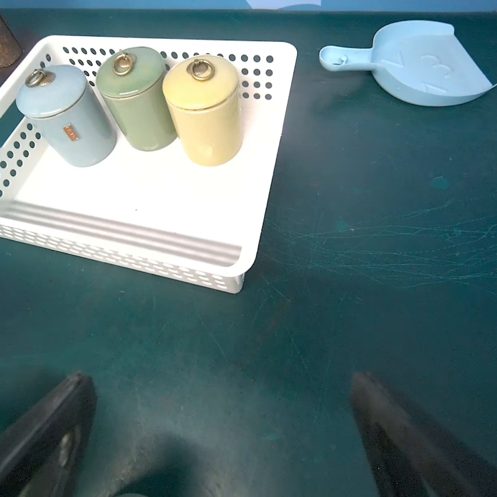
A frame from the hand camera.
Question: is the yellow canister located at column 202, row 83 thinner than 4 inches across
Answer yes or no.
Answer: yes

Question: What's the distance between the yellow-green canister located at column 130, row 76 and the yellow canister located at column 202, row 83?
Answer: 3.4 inches

